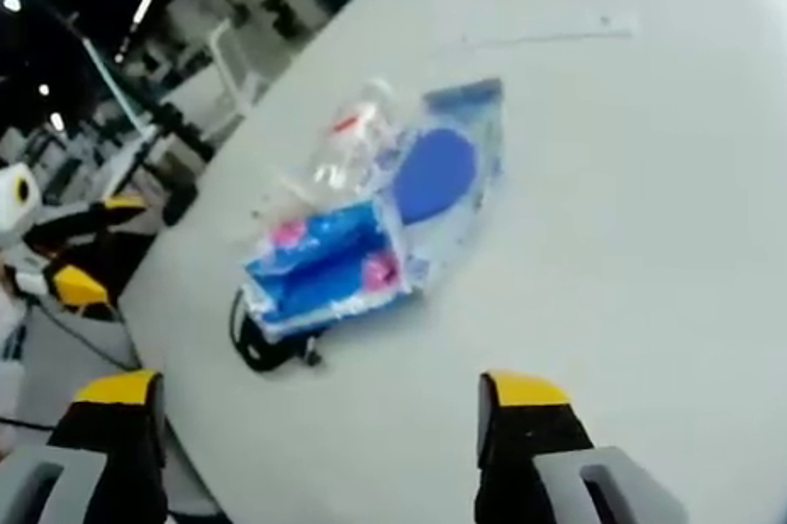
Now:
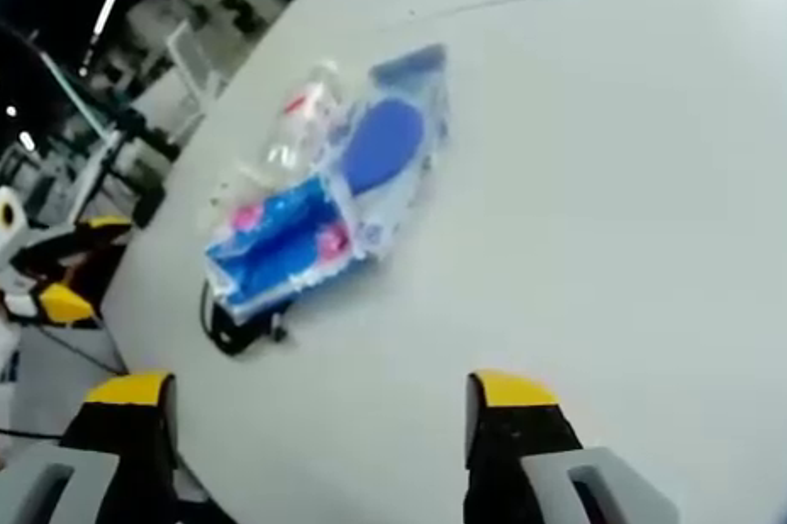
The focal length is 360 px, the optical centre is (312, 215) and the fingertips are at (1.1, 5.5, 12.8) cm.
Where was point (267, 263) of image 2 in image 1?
[307, 285]
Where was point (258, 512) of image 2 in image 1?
out of view
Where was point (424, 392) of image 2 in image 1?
[458, 430]
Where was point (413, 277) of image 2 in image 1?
[458, 313]
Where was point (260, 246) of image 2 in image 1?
[303, 267]
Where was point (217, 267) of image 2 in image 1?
[254, 282]
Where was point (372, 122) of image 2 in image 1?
[423, 151]
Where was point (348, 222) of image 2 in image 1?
[398, 255]
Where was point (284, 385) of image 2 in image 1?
[313, 410]
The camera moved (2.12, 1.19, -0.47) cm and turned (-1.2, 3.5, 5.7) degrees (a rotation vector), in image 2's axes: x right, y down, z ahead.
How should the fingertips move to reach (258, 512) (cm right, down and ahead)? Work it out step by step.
In image 1: out of view, so can't triangulate
Depth by eye ≈ 19.1 cm
Right of the camera ≈ -3.9 cm
Down from the camera ≈ 21.5 cm
From the fingertips = (right, down, depth) - fingertips = (-3.9, 21.5, 19.1) - (1.1, 5.5, 12.8) = (-5.0, 16.0, 6.3) cm
Between the fingers? no
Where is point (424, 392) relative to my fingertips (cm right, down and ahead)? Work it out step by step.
In image 1: (458, 430)
Lens distortion: too large to triangulate
Depth by eye ≈ 18.0 cm
Right of the camera ≈ 6.4 cm
Down from the camera ≈ 10.1 cm
From the fingertips = (right, down, depth) - fingertips = (6.4, 10.1, 18.0) - (1.1, 5.5, 12.8) = (5.3, 4.6, 5.2) cm
Between the fingers? no
